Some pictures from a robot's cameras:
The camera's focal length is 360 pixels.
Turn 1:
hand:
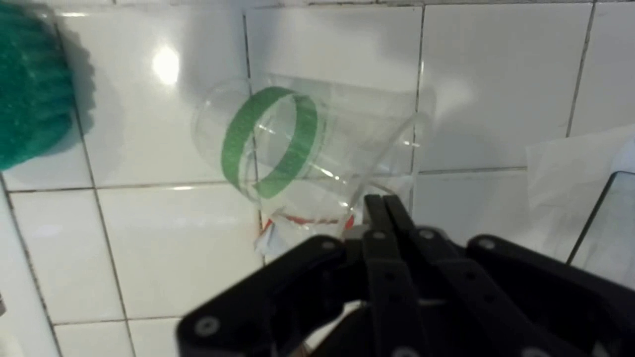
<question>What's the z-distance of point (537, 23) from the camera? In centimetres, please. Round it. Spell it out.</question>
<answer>twenty-three centimetres</answer>
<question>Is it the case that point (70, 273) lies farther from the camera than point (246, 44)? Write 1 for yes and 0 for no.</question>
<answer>1</answer>
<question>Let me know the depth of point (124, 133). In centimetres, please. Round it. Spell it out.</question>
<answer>twenty-four centimetres</answer>
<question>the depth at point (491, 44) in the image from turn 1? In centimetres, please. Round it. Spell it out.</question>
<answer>twenty-four centimetres</answer>
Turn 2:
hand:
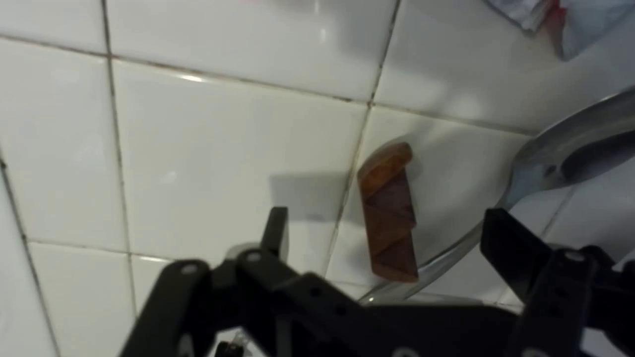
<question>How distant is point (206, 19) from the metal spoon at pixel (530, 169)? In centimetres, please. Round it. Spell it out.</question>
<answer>fifteen centimetres</answer>
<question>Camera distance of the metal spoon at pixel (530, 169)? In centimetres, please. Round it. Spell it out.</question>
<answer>sixteen centimetres</answer>
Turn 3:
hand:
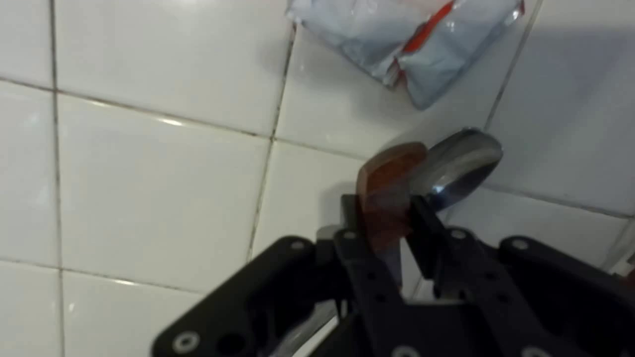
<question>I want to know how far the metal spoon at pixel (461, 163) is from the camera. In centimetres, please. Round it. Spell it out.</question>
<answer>eighteen centimetres</answer>
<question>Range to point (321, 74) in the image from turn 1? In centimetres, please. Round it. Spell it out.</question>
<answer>twenty-four centimetres</answer>
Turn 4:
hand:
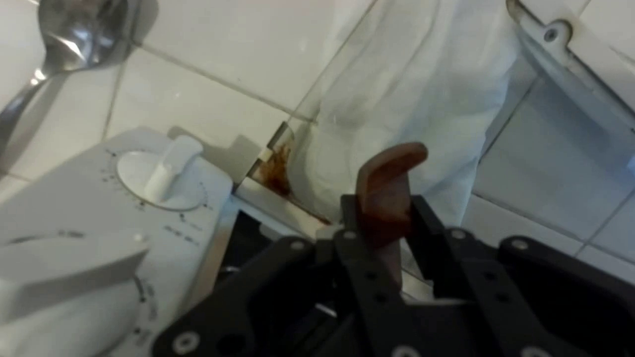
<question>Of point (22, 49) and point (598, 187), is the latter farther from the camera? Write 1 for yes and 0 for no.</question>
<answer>1</answer>
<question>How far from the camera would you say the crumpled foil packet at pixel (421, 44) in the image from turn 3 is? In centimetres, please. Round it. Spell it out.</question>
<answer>seventeen centimetres</answer>
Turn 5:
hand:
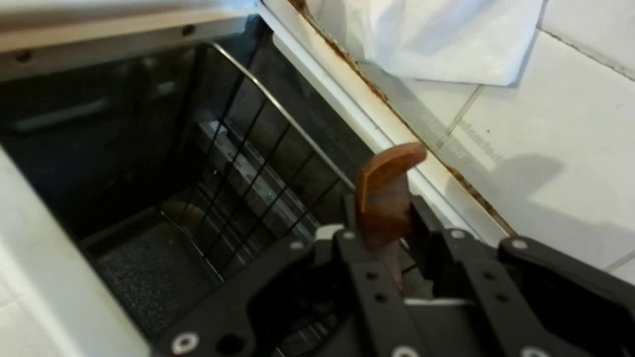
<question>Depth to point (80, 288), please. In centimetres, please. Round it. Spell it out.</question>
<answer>eleven centimetres</answer>
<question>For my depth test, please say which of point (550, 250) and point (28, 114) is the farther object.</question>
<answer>point (28, 114)</answer>
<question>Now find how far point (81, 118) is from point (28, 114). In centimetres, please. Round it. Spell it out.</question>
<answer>three centimetres</answer>
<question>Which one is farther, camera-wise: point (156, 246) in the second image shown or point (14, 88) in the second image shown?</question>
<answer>point (156, 246) in the second image shown</answer>
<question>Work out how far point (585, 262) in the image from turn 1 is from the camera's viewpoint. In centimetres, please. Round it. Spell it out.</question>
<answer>twenty-eight centimetres</answer>
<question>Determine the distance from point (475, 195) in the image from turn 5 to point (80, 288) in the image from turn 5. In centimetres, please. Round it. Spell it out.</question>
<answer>twenty-one centimetres</answer>
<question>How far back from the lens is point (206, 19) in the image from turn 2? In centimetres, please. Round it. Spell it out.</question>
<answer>fourteen centimetres</answer>
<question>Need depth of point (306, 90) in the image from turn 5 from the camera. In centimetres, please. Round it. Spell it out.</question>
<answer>twenty-four centimetres</answer>
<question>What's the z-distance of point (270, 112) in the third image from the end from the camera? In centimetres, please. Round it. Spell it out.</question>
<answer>nineteen centimetres</answer>
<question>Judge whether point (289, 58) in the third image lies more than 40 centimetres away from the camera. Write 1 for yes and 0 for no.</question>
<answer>0</answer>
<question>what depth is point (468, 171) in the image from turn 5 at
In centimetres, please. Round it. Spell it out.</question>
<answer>twenty-three centimetres</answer>
